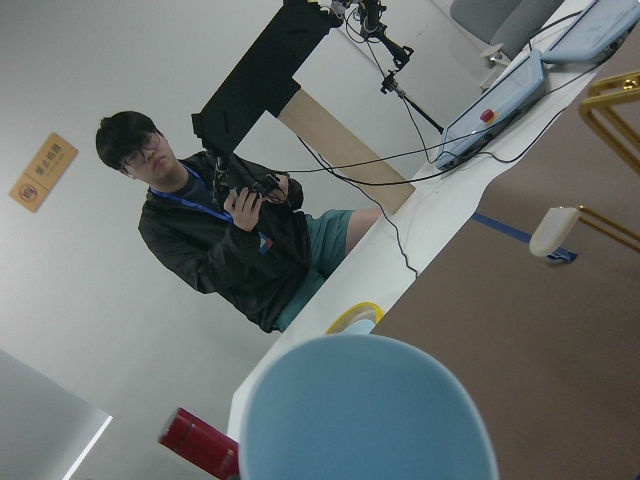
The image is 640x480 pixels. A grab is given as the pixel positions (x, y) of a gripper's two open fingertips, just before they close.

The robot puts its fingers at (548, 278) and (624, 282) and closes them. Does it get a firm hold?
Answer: Yes

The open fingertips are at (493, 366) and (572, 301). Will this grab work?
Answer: No

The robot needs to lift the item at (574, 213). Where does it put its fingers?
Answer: [[559, 264], [626, 271]]

